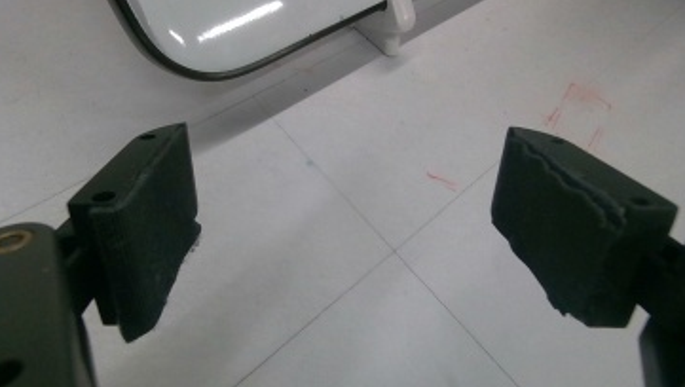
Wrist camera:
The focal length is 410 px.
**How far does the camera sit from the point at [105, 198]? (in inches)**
3 in

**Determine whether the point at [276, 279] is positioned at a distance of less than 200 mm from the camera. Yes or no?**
yes

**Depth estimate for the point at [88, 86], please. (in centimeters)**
17 cm

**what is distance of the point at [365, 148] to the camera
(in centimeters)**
18 cm

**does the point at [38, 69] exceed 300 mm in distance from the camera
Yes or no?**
no

